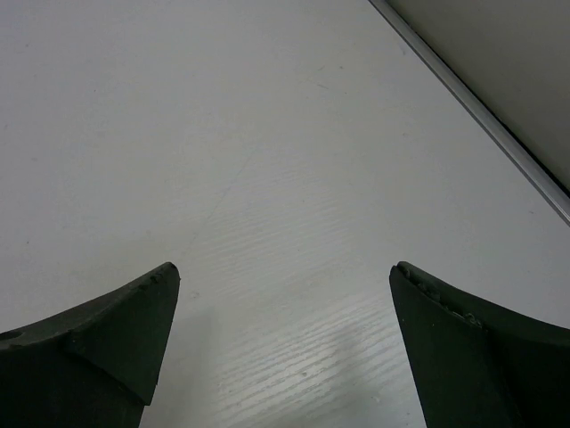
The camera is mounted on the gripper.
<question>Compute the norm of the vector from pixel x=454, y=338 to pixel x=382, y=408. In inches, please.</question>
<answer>around 4.4 inches</answer>
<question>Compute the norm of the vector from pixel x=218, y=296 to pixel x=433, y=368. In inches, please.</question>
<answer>around 5.2 inches</answer>
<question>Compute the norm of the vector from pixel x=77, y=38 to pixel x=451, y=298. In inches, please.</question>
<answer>around 15.1 inches</answer>
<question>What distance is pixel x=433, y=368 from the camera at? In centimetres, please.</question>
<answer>around 10.7 centimetres</answer>
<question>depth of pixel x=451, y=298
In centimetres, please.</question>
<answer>around 10.0 centimetres</answer>
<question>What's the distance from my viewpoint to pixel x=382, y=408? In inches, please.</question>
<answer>around 7.1 inches</answer>
